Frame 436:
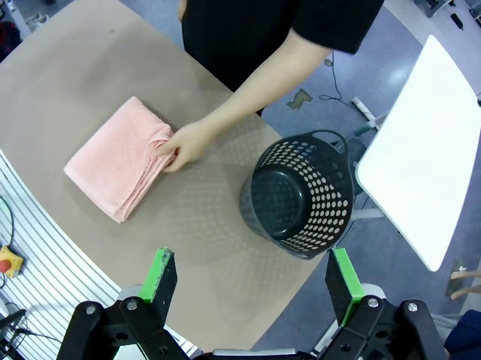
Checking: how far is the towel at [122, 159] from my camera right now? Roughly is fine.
610 mm
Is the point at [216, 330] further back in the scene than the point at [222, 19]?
Yes
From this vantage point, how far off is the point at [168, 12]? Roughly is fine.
1686 mm
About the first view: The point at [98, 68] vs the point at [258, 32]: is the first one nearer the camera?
No
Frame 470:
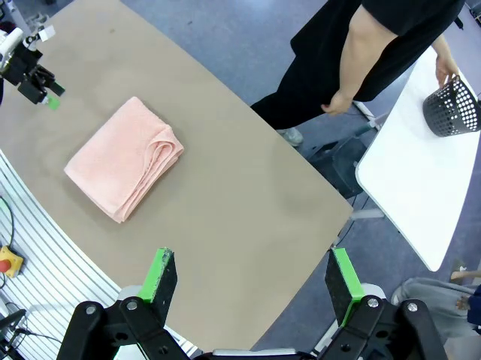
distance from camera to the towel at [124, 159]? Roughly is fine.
614 mm
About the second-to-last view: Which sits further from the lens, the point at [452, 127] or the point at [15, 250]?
The point at [452, 127]
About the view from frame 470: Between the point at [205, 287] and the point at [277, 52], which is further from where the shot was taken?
The point at [277, 52]
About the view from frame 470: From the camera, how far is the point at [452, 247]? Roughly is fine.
2073 mm
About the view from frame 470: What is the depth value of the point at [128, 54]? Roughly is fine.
695 mm
